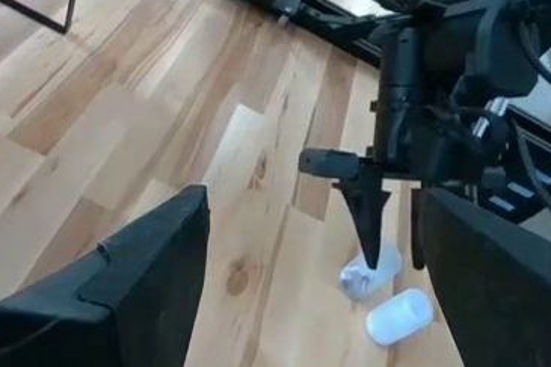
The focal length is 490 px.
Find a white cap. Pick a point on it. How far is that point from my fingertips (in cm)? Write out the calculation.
Where the fingertips would meet: at (324, 211), depth: about 11.0 cm
White cap: at (402, 316), depth: about 41.8 cm
Forward = object depth - fingertip depth = 41.8 - 11.0 = 30.8 cm
Right of the fingertips: about 9.5 cm
Down from the fingertips: about 14.4 cm
Distance = sqrt(forward^2 + right^2 + down^2) = sqrt(30.8^2 + 9.5^2 + 14.4^2) = 35.3 cm
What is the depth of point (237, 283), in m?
0.431
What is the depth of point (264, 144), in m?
0.545
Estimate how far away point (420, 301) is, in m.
0.425
